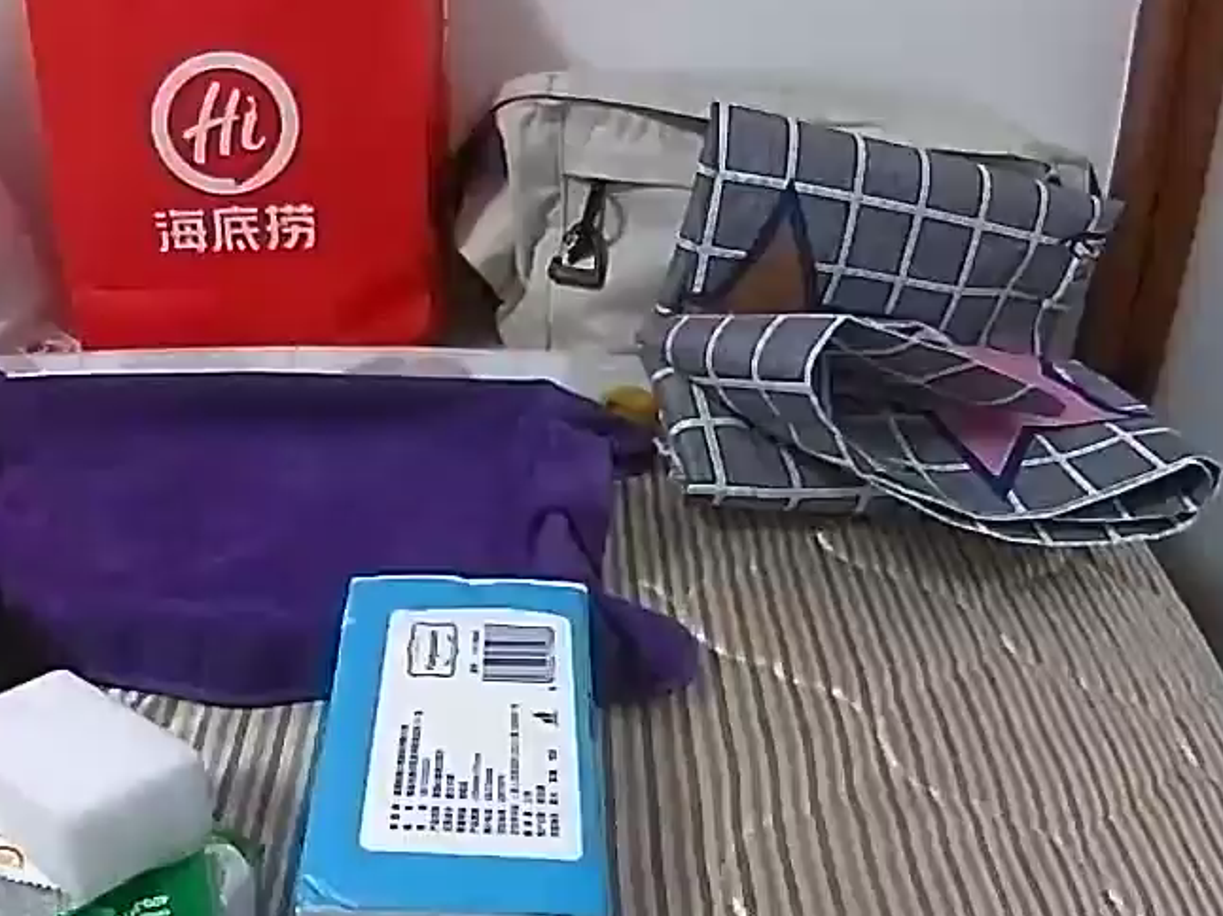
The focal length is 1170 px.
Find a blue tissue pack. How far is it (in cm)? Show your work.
Pixel: (462, 786)
Opposite edges: (306, 794), (609, 804)
Size in the image = sqrt((609 - 306)^2 + (804 - 794)^2) = 303 px
Actual size ≈ 9.1 cm
Depth = focal length * actual size / size in the image = 1170 * 9.1 / 303 = 35.1 cm
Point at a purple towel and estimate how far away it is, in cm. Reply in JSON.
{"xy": [260, 521], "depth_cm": 55.2}
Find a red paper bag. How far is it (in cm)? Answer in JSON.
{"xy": [250, 123], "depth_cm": 60.0}
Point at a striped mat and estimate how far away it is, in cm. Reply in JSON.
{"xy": [922, 862], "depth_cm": 40.4}
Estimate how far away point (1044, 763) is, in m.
0.445
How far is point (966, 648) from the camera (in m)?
0.502
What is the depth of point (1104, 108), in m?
0.678
